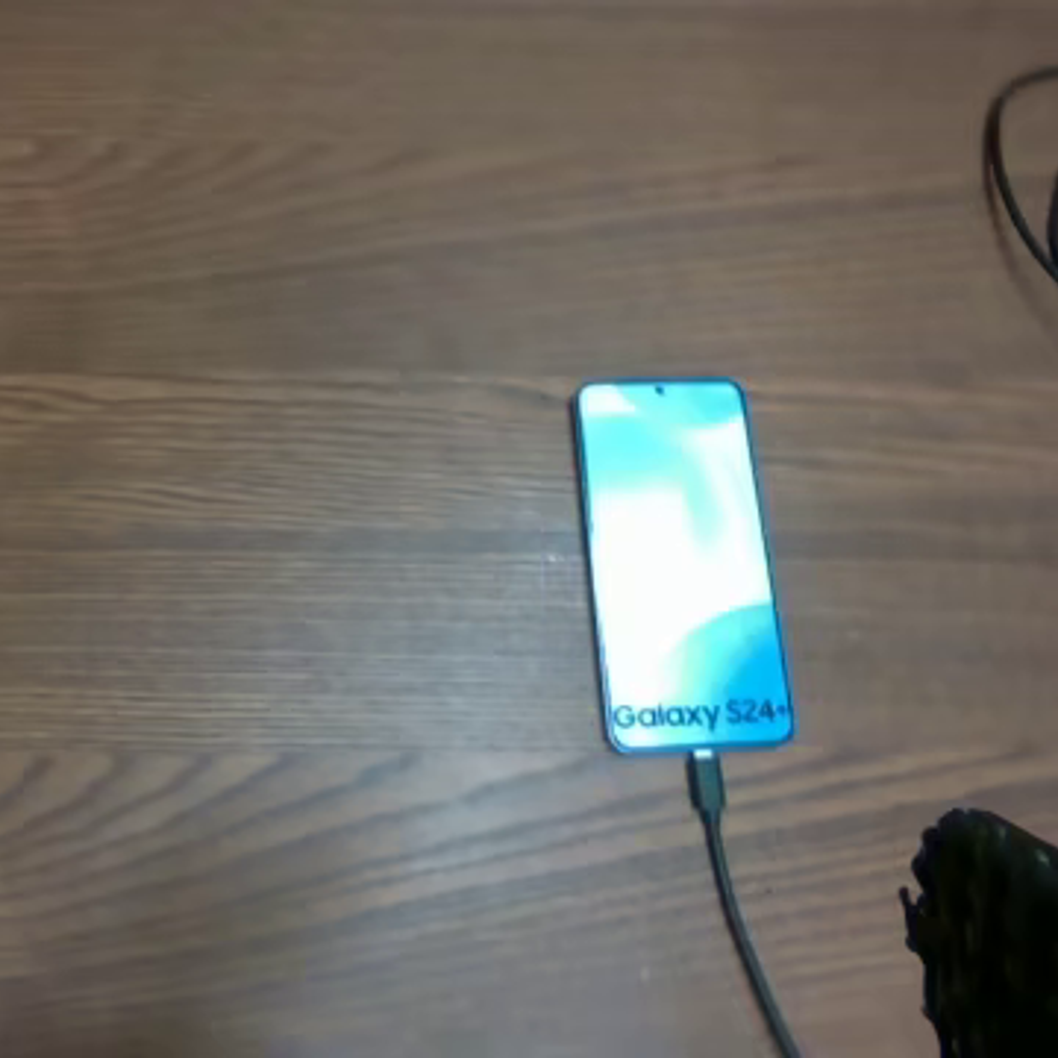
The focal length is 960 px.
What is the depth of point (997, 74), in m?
0.487
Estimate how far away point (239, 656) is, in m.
0.382
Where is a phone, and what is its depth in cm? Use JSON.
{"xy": [689, 645], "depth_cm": 38.6}
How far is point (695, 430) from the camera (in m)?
0.411
